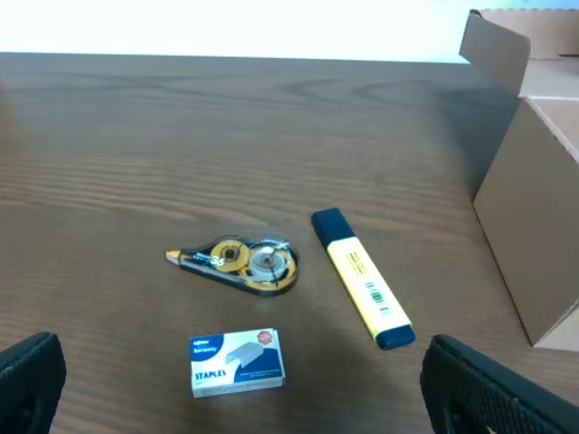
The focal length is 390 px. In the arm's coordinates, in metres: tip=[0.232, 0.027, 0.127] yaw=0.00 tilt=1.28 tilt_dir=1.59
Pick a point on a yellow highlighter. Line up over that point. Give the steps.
Yellow highlighter: at (387, 323)
Going straight down, the gripper lands: below the picture
Error right in the picture ≈ 0.087 m
Error up in the picture ≈ 0.085 m
Picture right, in the arm's axes = (cos(yaw), sin(yaw)) = (cos(0.00), sin(0.00)) = (1.000, 0.000)
Picture up, in the arm's axes = (-sin(yaw), cos(yaw)) = (0.000, 1.000)
Move = error right × picture right + error up × picture up = 0.087 × (1.000, 0.000) + 0.085 × (0.000, 1.000) = (0.087, 0.085) m
New position = tip + move = (0.232, 0.027) + (0.087, 0.085) = (0.319, 0.112) m
Distance to move = √(0.087² + 0.085²) = 0.122 m
Lined up before moving (within 0.02 m)? 0.122 ≥ 0.02, so no
